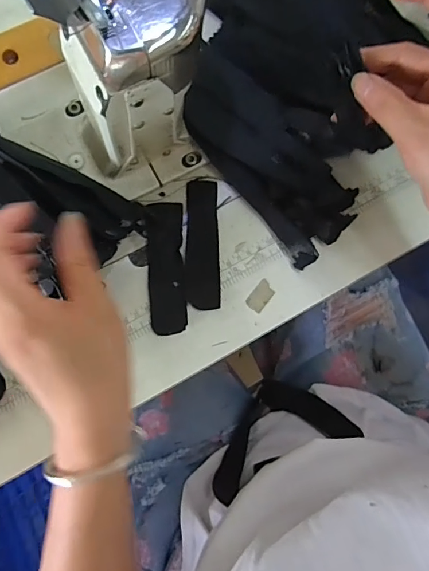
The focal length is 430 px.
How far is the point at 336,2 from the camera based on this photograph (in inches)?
13.70

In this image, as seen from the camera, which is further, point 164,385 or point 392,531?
point 164,385

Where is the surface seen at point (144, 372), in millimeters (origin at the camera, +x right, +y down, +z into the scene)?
(-59, 71, 363)

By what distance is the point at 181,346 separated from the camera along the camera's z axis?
36.6cm

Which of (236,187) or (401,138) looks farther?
(236,187)

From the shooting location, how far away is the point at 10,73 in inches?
14.22

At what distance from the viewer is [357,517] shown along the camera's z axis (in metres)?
0.261

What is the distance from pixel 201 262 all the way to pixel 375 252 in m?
0.153

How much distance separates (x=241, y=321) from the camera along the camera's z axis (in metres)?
0.369

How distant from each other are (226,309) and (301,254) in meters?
0.080

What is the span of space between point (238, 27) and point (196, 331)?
274 millimetres

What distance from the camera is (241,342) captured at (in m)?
0.367

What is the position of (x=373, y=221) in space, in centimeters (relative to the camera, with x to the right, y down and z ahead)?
(14.3, -5.9, 38.4)

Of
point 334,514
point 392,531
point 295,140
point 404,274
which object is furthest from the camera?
point 404,274

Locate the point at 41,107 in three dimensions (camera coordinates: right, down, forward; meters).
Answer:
(-0.156, -0.159, 0.363)

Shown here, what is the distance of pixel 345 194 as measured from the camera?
37.8 cm

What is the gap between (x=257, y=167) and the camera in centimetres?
35.9

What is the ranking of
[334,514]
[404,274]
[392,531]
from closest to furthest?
[392,531], [334,514], [404,274]

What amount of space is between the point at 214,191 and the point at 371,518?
261mm

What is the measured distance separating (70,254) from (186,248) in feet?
0.438

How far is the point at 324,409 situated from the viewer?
1.569 ft

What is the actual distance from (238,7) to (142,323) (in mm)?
299

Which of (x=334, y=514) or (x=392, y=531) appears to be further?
(x=334, y=514)
